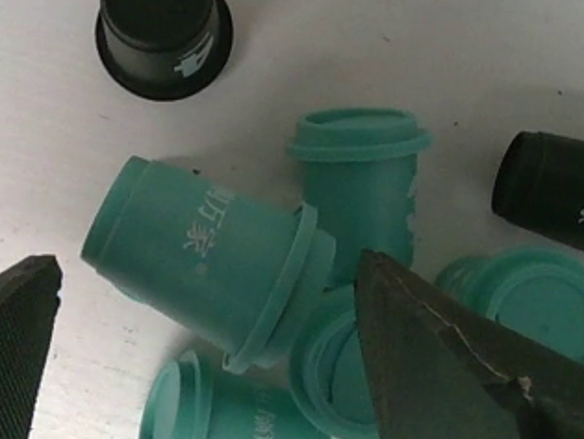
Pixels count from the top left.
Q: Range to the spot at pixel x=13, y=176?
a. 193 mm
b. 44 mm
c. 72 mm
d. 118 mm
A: a
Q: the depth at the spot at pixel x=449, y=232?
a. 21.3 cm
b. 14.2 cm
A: a
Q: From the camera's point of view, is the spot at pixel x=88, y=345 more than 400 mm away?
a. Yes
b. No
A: b
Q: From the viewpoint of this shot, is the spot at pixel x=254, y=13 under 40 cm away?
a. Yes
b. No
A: a
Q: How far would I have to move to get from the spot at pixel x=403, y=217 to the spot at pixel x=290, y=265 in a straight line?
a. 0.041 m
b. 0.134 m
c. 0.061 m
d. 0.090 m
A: a
